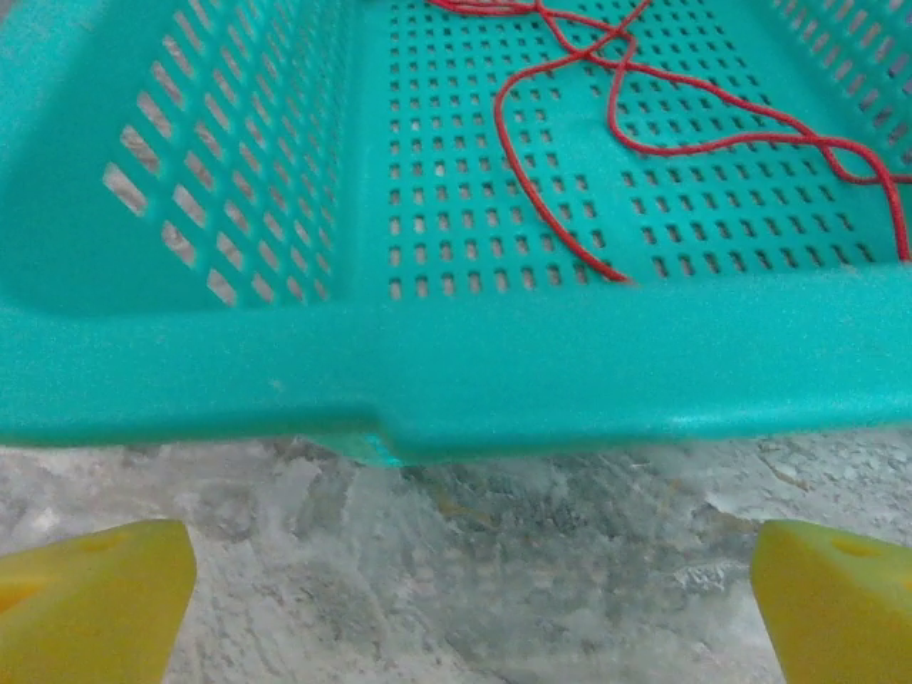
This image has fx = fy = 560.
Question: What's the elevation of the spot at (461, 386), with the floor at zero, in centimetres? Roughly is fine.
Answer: 11 centimetres

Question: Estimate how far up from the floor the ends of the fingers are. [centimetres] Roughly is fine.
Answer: 5 centimetres

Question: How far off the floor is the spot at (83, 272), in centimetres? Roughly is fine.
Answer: 9 centimetres

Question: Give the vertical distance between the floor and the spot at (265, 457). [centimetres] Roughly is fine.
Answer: 0 centimetres

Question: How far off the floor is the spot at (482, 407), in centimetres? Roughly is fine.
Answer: 11 centimetres

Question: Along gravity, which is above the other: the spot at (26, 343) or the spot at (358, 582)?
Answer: the spot at (26, 343)

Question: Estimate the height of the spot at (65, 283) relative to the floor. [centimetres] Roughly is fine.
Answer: 10 centimetres

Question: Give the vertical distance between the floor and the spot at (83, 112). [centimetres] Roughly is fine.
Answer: 10 centimetres

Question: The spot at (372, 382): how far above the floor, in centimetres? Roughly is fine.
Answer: 11 centimetres

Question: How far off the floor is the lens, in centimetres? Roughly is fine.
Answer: 15 centimetres

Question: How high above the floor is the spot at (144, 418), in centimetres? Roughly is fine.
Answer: 11 centimetres

